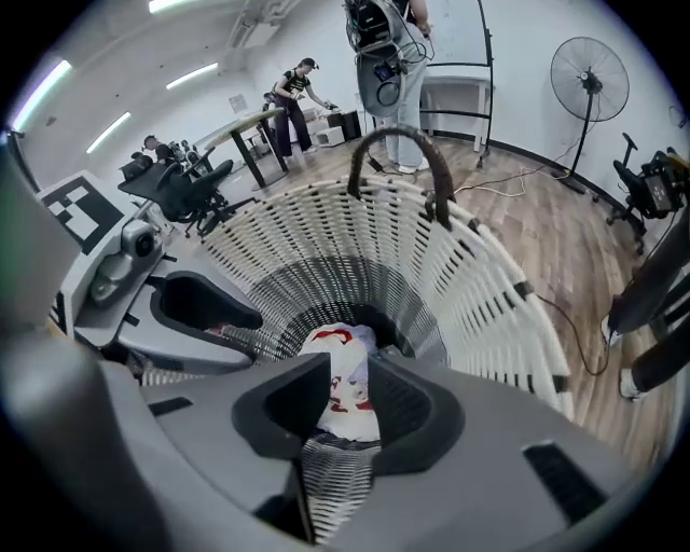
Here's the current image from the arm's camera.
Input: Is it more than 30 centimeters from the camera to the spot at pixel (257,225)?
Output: no
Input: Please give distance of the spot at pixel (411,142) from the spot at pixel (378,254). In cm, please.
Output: Straight line: 113.0 centimeters.
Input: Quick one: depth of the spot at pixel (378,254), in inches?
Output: About 9.5 inches.
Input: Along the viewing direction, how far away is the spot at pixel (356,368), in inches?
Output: About 14.4 inches from the camera.
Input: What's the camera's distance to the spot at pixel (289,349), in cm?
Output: Roughly 38.3 centimeters from the viewpoint.
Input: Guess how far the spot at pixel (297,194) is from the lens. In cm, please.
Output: 20.6 centimeters, roughly.
